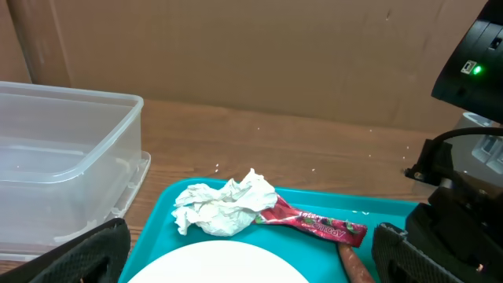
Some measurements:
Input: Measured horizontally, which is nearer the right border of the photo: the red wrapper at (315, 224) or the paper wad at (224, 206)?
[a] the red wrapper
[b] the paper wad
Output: a
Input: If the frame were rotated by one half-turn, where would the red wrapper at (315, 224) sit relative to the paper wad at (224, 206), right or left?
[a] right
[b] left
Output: b
